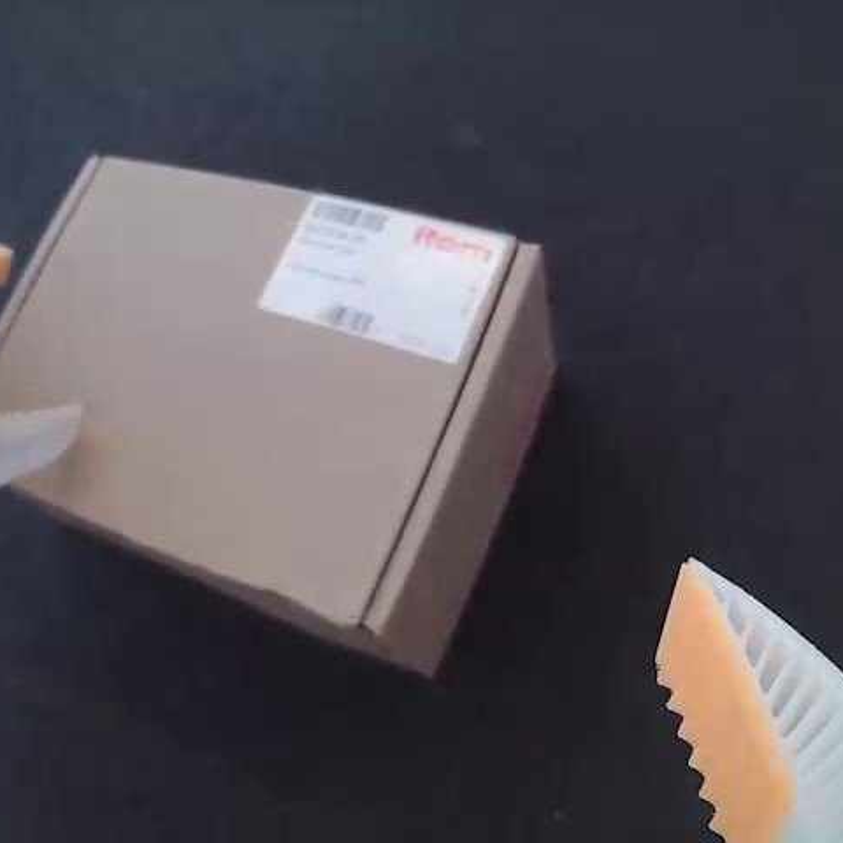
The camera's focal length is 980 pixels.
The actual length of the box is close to 19.3cm.
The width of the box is 12.9cm.
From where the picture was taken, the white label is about 29.0cm away.
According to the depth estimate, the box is 28.7cm from the camera.
